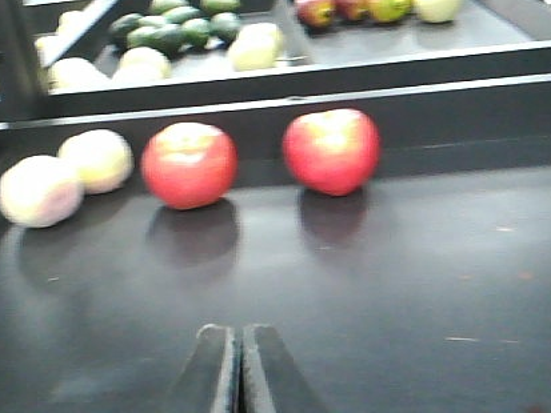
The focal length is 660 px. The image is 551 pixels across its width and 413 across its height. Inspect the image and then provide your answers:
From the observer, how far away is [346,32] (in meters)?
1.329

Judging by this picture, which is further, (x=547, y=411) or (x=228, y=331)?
(x=547, y=411)

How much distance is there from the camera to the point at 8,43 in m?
0.802

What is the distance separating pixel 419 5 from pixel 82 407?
1.086 metres

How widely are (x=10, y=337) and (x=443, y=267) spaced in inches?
14.84

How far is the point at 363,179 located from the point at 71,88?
17.82 inches

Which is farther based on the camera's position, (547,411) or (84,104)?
(84,104)

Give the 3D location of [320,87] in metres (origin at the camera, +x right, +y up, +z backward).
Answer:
(0.061, 0.163, -0.905)

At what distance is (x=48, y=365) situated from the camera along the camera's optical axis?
0.511 meters

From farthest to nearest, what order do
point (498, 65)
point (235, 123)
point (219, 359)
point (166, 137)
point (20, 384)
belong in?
point (498, 65)
point (235, 123)
point (166, 137)
point (20, 384)
point (219, 359)

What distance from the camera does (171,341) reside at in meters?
0.527

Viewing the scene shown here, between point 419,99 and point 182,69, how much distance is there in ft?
1.778

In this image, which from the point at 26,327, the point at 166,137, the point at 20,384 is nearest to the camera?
the point at 20,384

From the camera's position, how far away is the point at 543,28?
44.86 inches

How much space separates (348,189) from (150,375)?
0.317 metres

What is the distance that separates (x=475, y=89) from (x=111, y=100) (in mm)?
474

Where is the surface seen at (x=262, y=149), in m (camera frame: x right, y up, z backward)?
(-0.017, 0.071, -0.822)

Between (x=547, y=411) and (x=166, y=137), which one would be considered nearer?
(x=547, y=411)

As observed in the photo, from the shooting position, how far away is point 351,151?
687 millimetres

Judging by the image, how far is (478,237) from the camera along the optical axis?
628 mm

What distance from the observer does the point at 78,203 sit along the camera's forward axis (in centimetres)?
72.7

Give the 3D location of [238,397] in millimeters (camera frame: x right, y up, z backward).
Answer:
(-6, -30, -103)

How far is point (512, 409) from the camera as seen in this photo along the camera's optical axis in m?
0.439
